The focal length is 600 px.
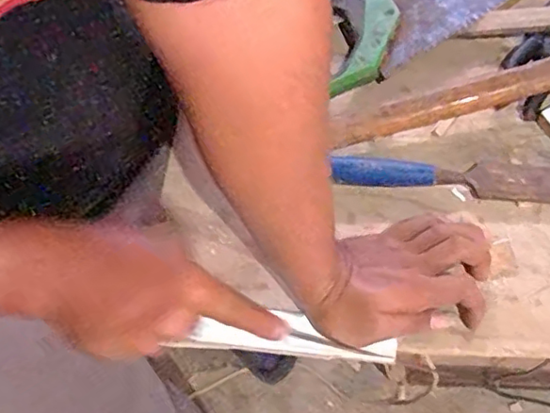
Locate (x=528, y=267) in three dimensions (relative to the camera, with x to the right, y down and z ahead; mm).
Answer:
(218, 52, 477)

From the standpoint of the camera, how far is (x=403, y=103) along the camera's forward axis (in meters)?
0.537

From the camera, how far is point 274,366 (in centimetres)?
118.3

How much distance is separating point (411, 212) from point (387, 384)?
0.724 meters

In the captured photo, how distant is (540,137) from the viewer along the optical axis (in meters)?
0.528

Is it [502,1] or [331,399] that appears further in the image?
[331,399]

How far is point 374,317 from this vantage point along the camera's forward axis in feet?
1.495

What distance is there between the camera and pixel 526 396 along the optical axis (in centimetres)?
107.2

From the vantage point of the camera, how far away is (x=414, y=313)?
1.494ft

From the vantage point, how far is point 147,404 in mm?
1232

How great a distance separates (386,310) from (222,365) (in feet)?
2.805

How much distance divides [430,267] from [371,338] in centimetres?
7.5

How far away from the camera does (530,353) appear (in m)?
0.446

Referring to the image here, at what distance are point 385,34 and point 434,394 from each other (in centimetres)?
77.3

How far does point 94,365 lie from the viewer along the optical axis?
1.326m

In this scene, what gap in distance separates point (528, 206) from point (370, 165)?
0.147 meters

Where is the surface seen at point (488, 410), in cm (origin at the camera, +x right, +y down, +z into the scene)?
(41.5, 39.8, 108.1)

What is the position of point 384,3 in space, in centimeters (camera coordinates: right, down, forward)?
(11.4, -20.4, 60.5)

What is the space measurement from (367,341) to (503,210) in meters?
0.172
